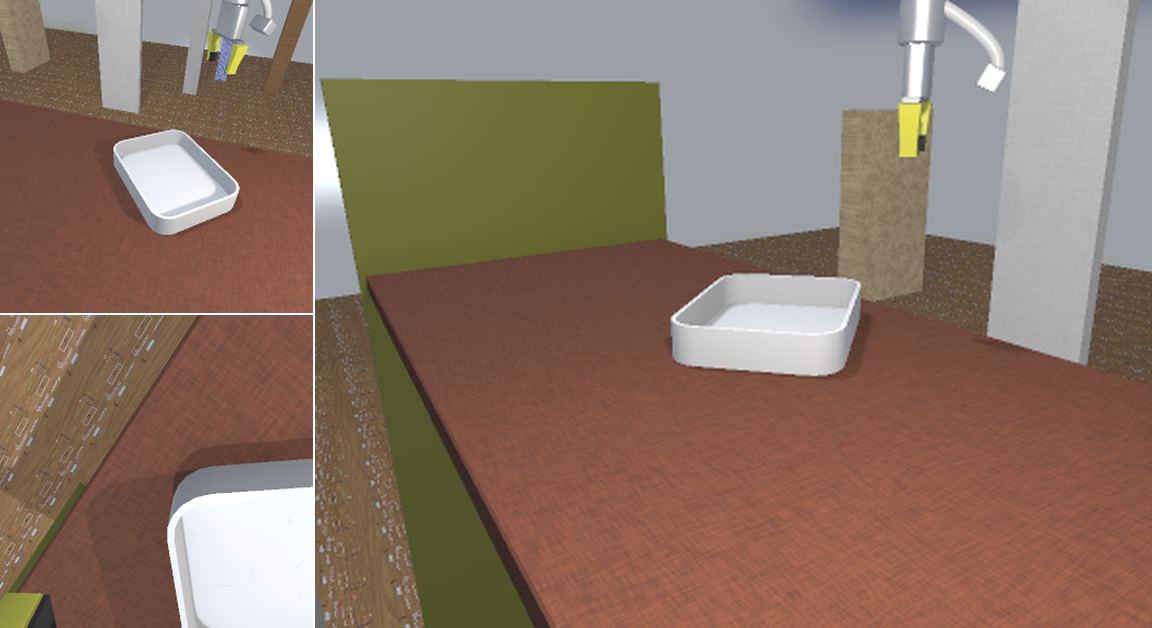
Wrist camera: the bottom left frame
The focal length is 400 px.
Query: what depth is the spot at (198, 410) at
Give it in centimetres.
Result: 26.0
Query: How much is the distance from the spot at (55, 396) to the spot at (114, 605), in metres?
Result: 0.958
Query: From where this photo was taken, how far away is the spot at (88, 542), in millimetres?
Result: 319
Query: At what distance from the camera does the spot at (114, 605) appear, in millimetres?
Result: 345
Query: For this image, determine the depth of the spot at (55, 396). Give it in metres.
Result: 1.207
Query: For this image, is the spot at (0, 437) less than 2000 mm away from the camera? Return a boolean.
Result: True
